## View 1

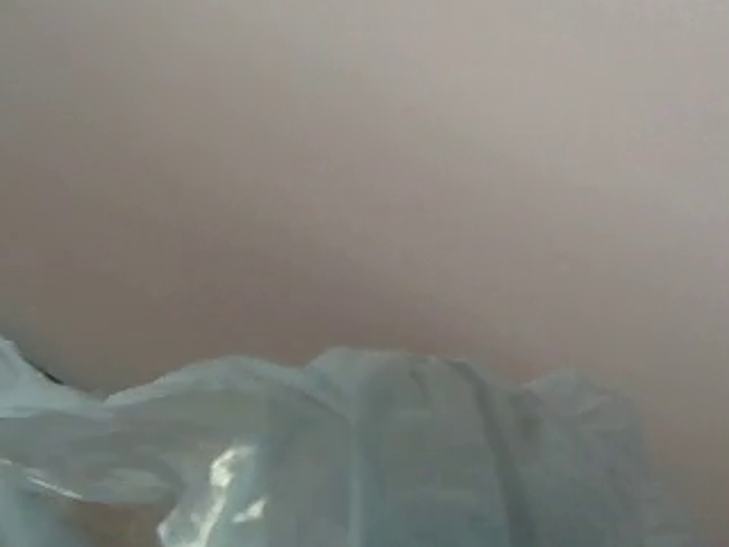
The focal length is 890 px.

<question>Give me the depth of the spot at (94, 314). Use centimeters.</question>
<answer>About 91.0 cm from the camera.</answer>
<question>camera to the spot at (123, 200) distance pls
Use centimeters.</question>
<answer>Roughly 83.4 cm from the viewpoint.</answer>
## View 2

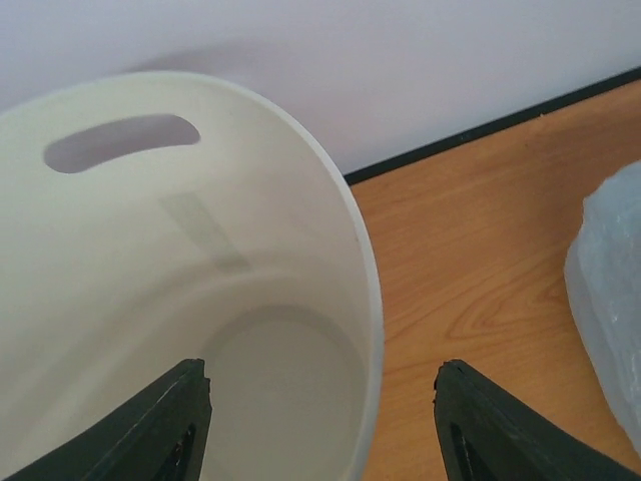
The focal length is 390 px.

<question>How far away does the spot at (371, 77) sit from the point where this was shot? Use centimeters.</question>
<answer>Depth: 36.6 cm.</answer>
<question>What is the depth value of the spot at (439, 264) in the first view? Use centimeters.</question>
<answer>Roughly 69.1 cm from the viewpoint.</answer>
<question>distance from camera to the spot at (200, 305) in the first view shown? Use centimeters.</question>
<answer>I'd say 83.3 cm.</answer>
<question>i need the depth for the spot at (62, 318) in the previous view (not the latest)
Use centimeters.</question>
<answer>Depth: 93.6 cm.</answer>
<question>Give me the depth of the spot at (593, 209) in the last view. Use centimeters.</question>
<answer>About 30.9 cm.</answer>
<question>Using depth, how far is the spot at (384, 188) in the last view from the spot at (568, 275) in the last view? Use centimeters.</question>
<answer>roughly 20.2 cm</answer>
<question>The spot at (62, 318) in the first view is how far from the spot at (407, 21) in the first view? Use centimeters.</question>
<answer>Estimated: 50.9 cm.</answer>
